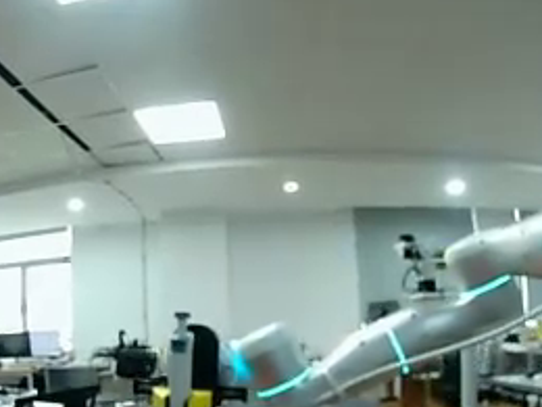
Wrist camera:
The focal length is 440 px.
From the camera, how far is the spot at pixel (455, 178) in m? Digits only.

4.47

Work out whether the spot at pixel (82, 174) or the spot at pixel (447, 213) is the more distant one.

spot at pixel (447, 213)

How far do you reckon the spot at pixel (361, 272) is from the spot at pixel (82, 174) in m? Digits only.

3.43

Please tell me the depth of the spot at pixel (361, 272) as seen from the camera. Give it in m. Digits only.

5.36

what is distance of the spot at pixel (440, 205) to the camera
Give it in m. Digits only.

5.58

